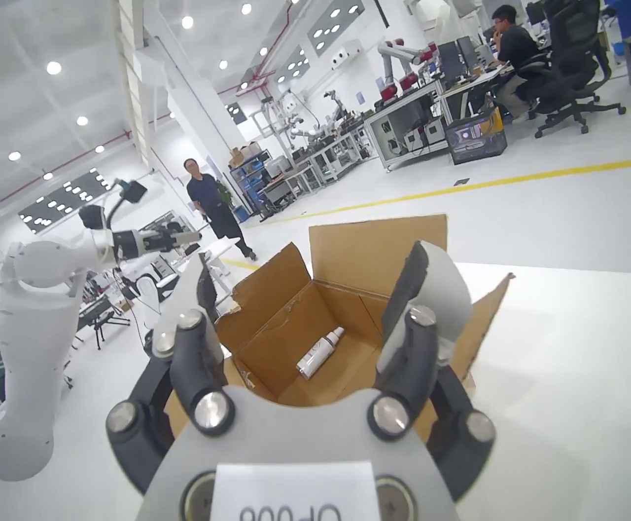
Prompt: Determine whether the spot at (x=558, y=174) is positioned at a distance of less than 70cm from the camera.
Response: Nope

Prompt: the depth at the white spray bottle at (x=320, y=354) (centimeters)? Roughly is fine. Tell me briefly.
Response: Measured from the camera, the white spray bottle at (x=320, y=354) is 51cm away.

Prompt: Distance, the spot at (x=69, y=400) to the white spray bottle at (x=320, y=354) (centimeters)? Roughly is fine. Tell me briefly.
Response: From the spot at (x=69, y=400) to the white spray bottle at (x=320, y=354) it is 395cm.

